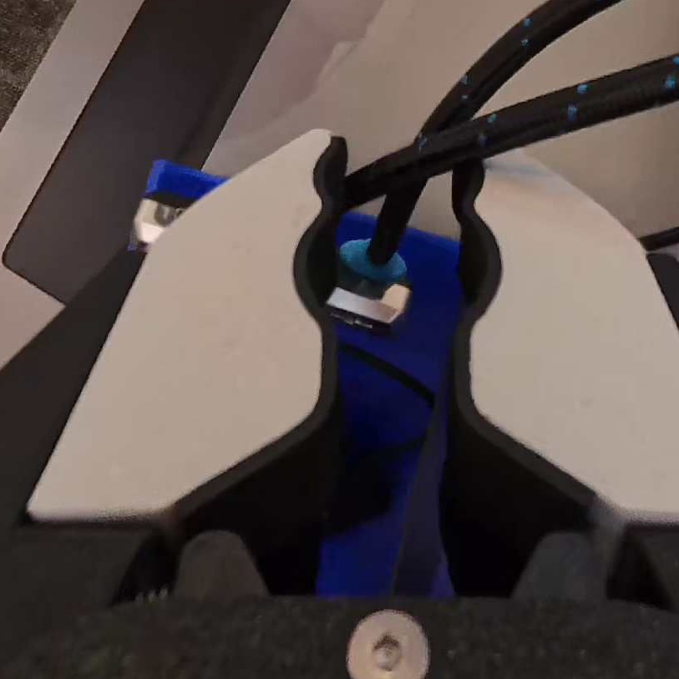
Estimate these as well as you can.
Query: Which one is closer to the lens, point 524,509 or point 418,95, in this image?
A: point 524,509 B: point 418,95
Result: A: point 524,509
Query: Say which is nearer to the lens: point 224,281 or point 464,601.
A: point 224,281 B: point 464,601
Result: B: point 464,601
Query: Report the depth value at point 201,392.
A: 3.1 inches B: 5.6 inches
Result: A: 3.1 inches
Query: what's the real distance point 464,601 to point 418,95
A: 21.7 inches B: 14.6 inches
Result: B: 14.6 inches
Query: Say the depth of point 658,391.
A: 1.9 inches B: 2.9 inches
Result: B: 2.9 inches
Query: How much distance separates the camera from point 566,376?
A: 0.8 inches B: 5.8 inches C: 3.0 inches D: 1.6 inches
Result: C: 3.0 inches
